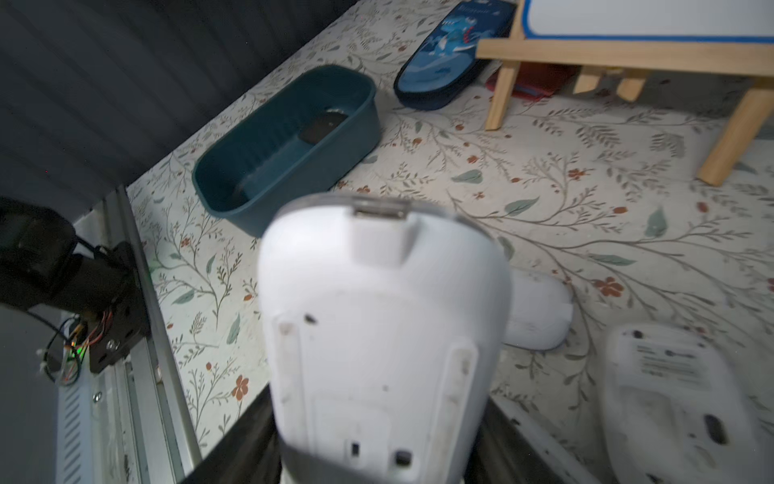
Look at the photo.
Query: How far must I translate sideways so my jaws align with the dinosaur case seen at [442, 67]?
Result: Right: 0.082 m.
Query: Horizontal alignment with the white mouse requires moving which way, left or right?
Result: Right.
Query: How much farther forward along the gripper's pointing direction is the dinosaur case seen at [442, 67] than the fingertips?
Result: Approx. 0.338 m.
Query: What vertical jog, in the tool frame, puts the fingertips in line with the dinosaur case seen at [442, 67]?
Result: Up: 0.114 m.
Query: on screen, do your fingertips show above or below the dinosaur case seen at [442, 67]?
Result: Below.
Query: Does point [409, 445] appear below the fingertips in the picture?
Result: Yes.
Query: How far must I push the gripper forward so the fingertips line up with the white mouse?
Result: Approx. 0.086 m.
